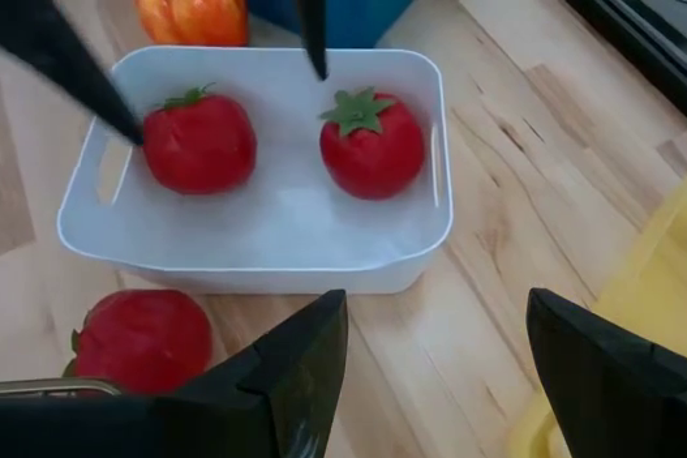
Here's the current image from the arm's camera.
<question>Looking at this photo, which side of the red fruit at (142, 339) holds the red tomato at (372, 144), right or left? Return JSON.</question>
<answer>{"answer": "right"}</answer>
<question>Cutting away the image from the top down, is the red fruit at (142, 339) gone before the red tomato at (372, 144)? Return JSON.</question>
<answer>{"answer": "no"}</answer>
